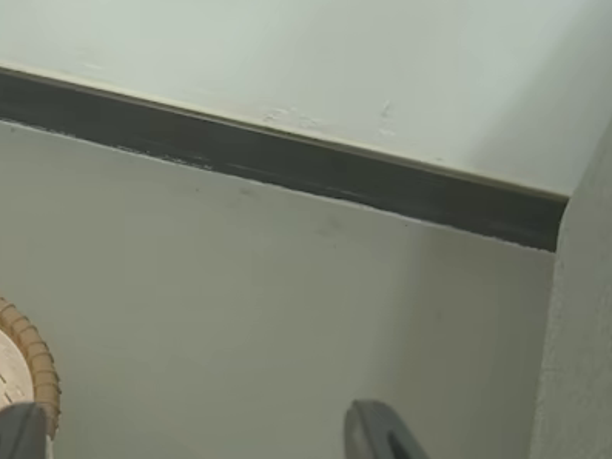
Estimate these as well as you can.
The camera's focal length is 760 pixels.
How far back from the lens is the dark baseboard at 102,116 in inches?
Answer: 24.0 inches
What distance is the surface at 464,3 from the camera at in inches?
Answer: 18.9 inches
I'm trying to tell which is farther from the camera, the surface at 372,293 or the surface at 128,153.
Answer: The surface at 128,153
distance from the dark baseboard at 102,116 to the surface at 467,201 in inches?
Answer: 11.2 inches
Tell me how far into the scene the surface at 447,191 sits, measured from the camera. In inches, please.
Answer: 22.1 inches
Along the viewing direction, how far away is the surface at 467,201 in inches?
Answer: 22.1 inches
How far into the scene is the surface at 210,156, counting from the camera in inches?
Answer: 23.7 inches
